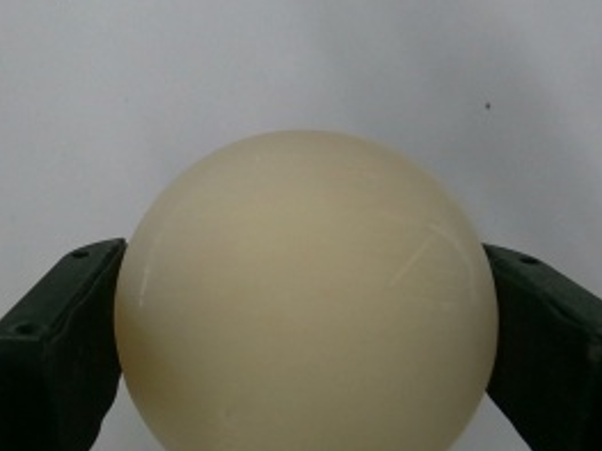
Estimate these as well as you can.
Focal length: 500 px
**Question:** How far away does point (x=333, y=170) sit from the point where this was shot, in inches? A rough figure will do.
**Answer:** 3 in.

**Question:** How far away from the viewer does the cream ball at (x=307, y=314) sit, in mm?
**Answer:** 75 mm.

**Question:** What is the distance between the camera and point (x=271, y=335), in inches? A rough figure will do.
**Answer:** 3 in.

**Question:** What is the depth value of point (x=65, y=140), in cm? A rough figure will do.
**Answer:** 15 cm.

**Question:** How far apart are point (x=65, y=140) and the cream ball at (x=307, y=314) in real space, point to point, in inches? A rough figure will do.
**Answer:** 4 in.

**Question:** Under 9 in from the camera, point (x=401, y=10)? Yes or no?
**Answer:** Yes.

